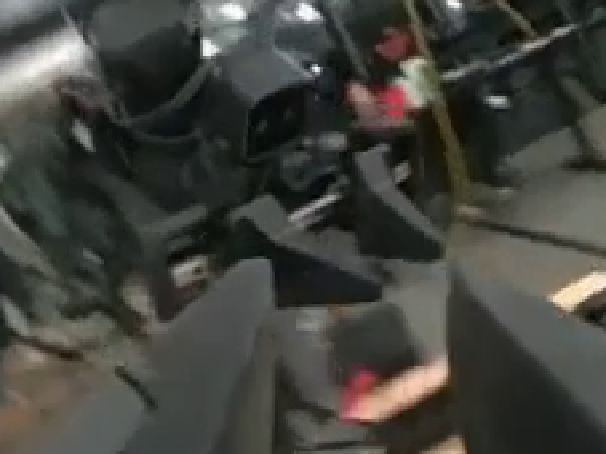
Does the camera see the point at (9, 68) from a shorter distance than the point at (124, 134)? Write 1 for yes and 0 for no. 0
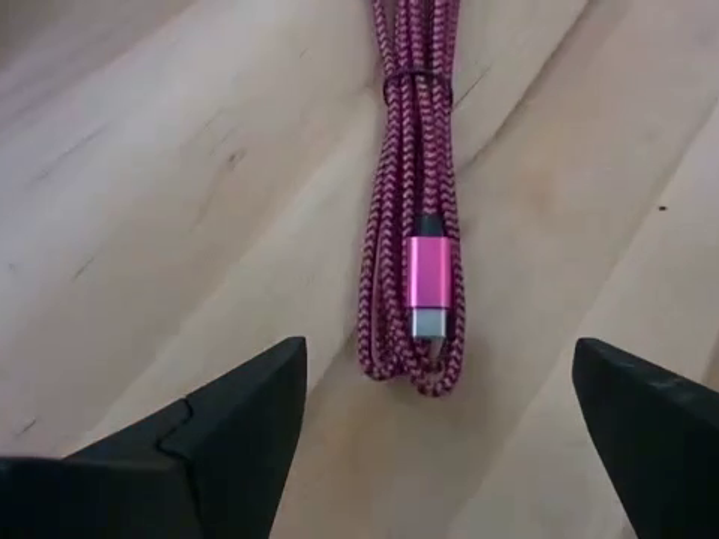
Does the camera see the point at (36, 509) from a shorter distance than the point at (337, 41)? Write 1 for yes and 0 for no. 1
